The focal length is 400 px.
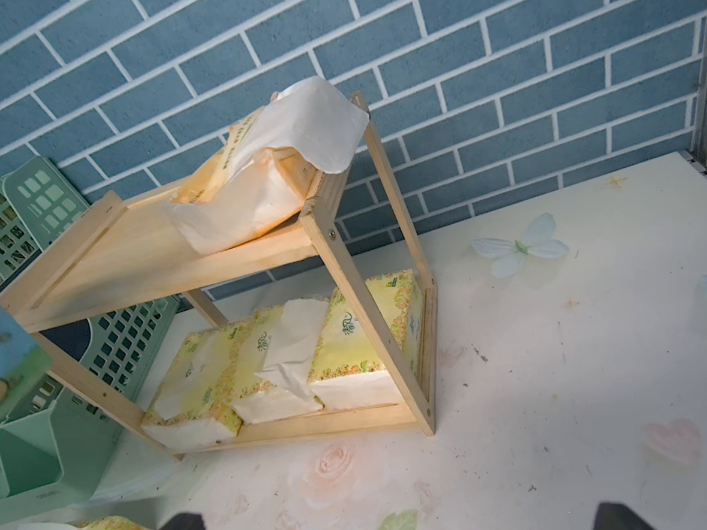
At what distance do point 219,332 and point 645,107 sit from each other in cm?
57.7

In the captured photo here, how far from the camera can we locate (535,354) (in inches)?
14.69

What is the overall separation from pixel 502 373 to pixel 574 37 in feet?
1.166

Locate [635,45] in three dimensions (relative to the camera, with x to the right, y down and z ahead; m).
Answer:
(0.318, -0.229, 0.442)

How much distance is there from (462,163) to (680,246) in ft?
0.876

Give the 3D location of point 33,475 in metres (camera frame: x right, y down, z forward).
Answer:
(-0.393, 0.244, 0.522)

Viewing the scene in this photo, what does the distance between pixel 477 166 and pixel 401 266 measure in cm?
16.2

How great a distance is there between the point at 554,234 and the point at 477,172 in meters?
0.135

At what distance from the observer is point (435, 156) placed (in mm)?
544

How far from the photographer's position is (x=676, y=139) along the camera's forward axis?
0.495 metres

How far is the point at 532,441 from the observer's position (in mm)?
317

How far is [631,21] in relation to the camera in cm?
43.0

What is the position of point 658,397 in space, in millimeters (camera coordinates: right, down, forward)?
(246, 100, 298)

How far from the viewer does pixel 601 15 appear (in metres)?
0.430

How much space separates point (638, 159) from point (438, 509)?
488 millimetres

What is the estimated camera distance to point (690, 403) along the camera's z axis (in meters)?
0.286

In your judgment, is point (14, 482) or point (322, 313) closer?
point (322, 313)

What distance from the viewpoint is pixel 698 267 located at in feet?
1.195

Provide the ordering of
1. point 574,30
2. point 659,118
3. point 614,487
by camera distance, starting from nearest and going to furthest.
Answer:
point 614,487, point 574,30, point 659,118

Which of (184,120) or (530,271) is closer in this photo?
(530,271)

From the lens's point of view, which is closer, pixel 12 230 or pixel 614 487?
pixel 614 487

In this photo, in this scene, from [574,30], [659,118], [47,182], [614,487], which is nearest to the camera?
[614,487]

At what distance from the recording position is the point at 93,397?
40.6 centimetres
